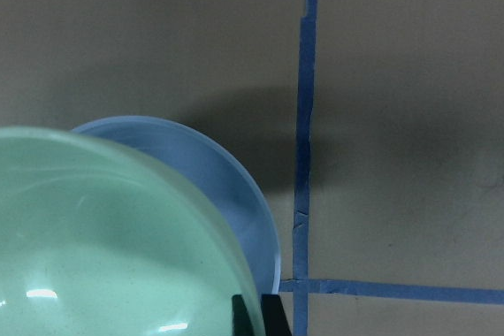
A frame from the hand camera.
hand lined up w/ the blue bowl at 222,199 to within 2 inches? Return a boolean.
True
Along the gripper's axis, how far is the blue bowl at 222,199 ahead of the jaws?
3.9 inches.
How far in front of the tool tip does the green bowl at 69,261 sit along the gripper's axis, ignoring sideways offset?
1.2 inches.
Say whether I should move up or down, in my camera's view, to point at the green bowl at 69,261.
Up.
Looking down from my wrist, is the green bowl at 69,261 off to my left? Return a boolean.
True
